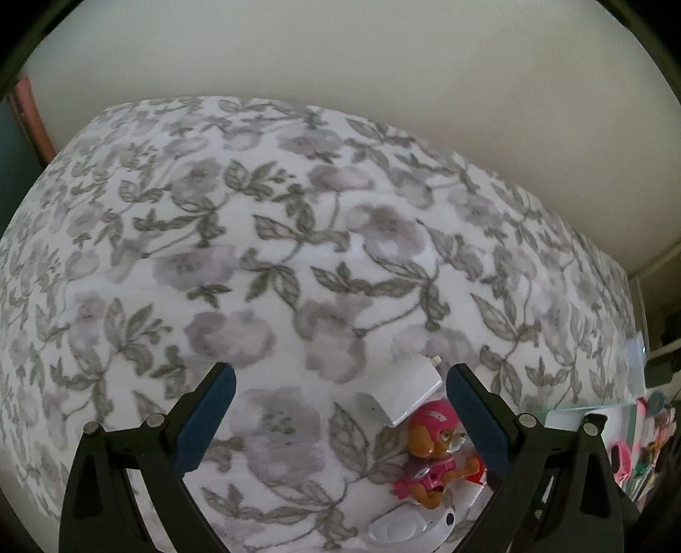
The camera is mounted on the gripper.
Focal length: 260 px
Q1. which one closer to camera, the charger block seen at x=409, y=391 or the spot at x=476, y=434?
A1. the spot at x=476, y=434

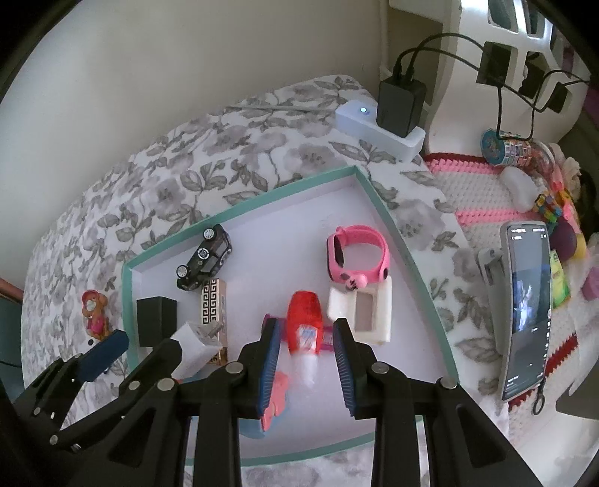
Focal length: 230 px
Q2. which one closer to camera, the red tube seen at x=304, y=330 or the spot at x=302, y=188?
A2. the red tube seen at x=304, y=330

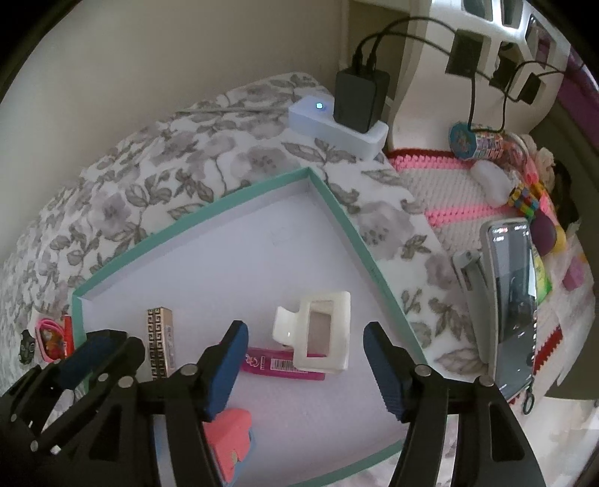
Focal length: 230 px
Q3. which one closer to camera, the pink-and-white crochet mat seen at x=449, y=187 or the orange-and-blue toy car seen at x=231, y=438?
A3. the orange-and-blue toy car

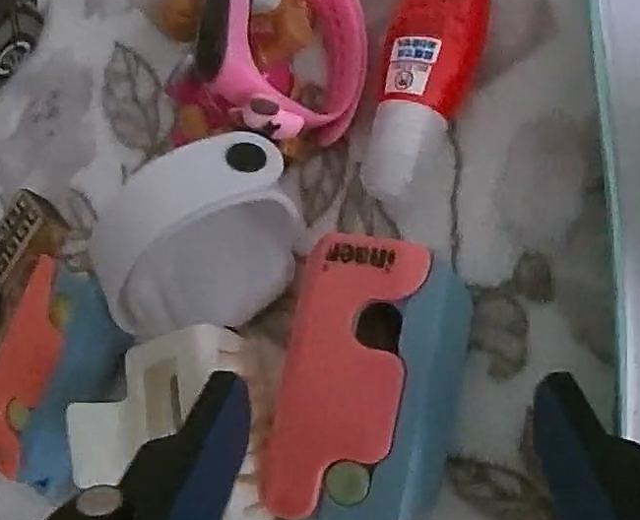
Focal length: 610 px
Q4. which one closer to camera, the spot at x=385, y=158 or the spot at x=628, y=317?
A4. the spot at x=628, y=317

